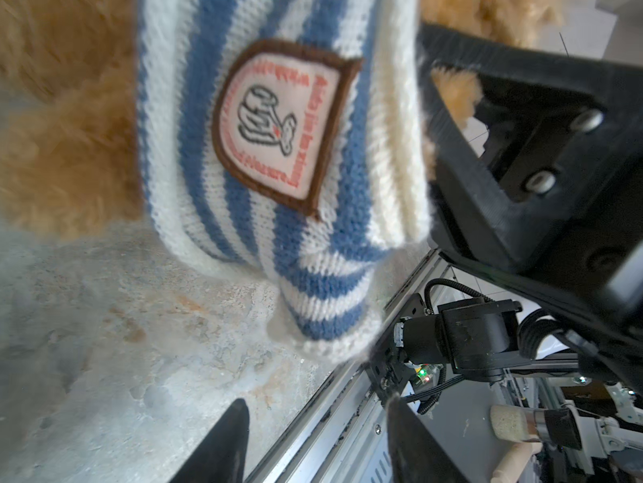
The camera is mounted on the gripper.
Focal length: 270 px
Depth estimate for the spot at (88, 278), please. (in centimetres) The camera is 18.2 cm from the spot at (88, 278).
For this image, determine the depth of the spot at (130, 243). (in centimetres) It's about 20.7 cm away.
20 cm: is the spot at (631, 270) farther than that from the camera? no
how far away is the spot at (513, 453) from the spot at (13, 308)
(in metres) roughly 0.787 m
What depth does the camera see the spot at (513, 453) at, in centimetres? Its depth is about 53.8 cm.
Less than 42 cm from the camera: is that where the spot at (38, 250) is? yes
